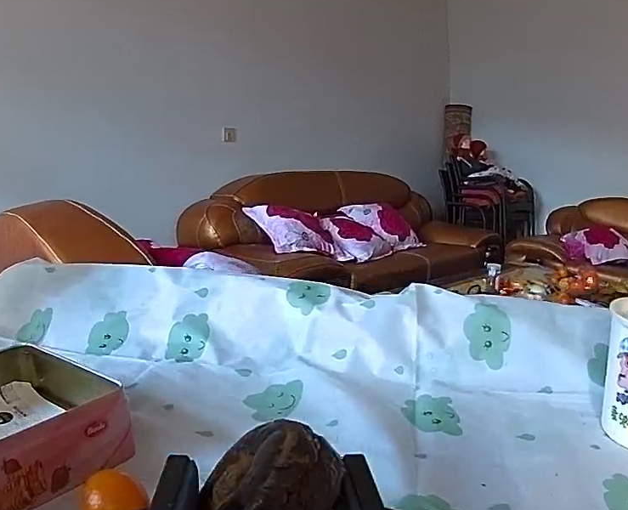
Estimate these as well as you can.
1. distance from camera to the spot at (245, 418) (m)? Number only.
0.364
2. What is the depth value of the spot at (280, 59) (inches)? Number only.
131.7
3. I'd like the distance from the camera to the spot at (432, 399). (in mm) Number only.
394
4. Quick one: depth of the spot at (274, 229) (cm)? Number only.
270.7
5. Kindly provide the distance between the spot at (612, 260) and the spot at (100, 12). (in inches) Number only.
132.8
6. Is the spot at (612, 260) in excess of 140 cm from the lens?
yes
